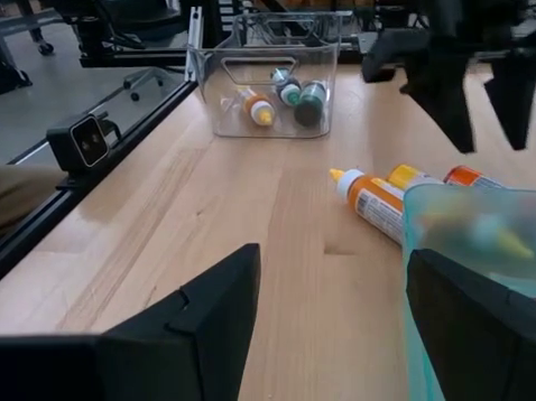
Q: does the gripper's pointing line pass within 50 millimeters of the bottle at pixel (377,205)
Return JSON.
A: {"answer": false}
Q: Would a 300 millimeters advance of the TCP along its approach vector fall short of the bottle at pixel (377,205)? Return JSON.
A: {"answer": false}
